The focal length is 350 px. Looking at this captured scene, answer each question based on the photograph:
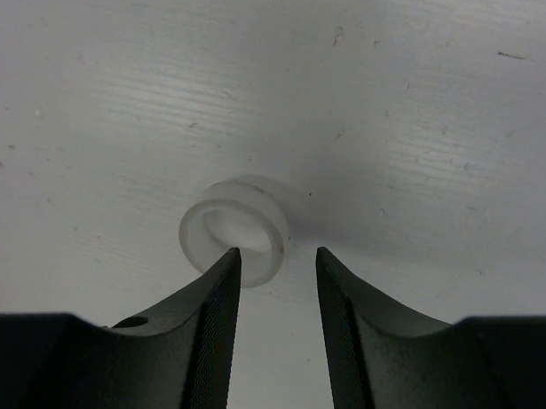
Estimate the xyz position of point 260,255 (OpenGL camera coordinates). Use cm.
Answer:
(-0.6, -2.7, -18.4)

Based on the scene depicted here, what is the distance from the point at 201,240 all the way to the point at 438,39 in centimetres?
13.5

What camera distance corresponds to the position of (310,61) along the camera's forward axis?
0.452ft

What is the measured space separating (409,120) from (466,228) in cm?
5.9

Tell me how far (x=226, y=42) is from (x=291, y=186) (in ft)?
0.221

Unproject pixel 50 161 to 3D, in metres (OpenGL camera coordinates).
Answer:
(-0.115, 0.022, -0.182)

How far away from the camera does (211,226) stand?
0.597 feet

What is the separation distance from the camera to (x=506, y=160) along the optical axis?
0.141 metres

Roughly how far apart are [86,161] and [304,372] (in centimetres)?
17.9

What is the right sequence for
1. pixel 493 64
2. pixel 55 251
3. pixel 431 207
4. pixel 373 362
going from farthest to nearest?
1. pixel 55 251
2. pixel 431 207
3. pixel 493 64
4. pixel 373 362

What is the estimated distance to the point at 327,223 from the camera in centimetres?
17.0

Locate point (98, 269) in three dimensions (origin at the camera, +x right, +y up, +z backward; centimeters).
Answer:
(-10.5, -3.9, -21.2)

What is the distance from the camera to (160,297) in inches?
8.43

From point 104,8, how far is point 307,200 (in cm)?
11.8

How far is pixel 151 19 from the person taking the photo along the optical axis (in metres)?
0.141

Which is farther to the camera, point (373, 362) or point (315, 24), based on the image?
point (315, 24)

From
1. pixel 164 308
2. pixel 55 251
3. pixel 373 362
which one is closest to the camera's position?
pixel 373 362

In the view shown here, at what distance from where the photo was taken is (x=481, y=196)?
0.493 ft

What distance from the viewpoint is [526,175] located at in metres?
0.142

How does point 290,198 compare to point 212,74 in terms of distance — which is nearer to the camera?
point 212,74

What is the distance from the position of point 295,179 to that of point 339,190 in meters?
0.021

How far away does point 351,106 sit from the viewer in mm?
143

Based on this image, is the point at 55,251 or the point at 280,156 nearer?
the point at 280,156
